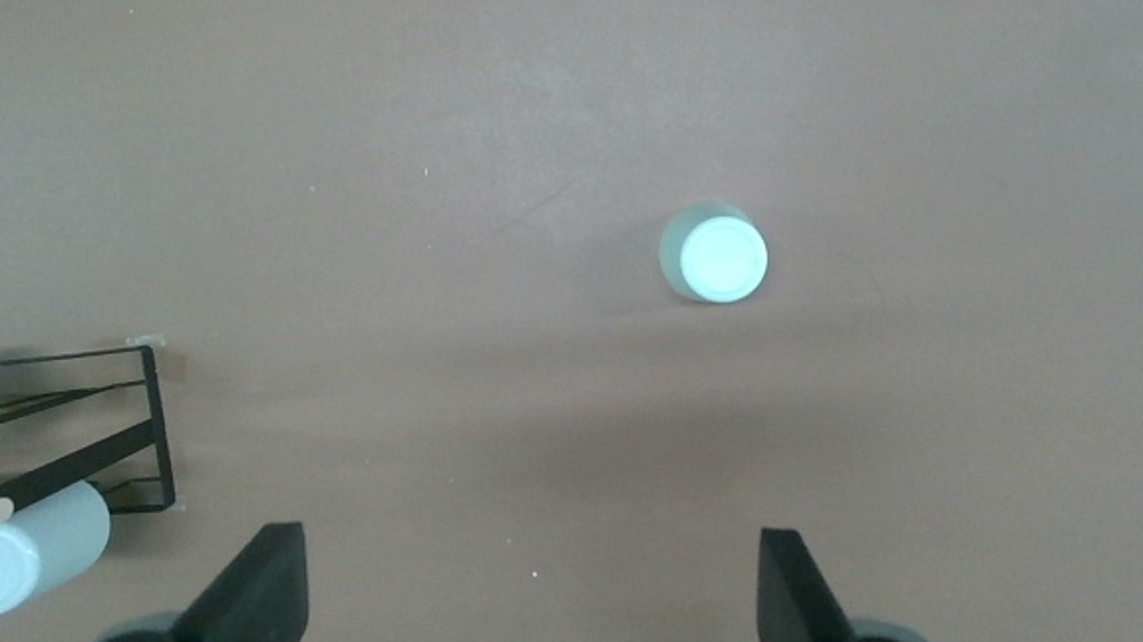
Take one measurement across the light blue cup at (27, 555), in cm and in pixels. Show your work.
Physical size ~ 5.1 cm
Endpoints: (12, 517), (42, 593)
Size in the image = sqrt((42 - 12)**2 + (593 - 517)**2) = 82 px
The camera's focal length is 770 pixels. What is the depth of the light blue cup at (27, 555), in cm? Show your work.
Depth = focal length * physical size / size in the image = 770 * 5.1 / 82 = 47.9 cm
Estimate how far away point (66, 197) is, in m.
0.592
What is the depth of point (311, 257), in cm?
59.0
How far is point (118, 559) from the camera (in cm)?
61.6
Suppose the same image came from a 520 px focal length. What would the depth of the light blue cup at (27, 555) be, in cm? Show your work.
Depth = focal length * physical size / size in the image = 520 * 5.1 / 82 = 32.3 cm
